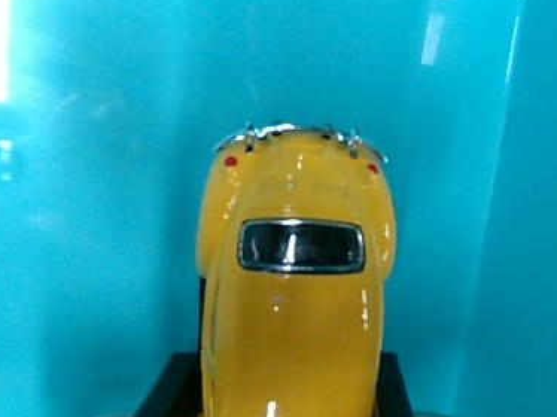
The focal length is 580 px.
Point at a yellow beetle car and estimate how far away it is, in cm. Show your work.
Pixel: (295, 249)
Opposite edges: (203, 319), (382, 324)
Apparent size = sqrt((382 - 203)^2 + (324 - 319)^2) = 179 px
True size: about 4.1 cm
Distance = focal length * true size / apparent size = 580 * 4.1 / 179 = 13.3 cm
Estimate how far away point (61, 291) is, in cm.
16.5
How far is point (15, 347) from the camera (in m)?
0.164
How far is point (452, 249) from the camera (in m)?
0.193
